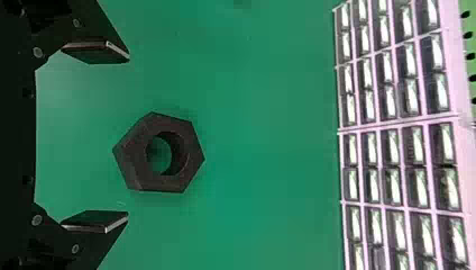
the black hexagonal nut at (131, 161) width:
9.9 centimeters.
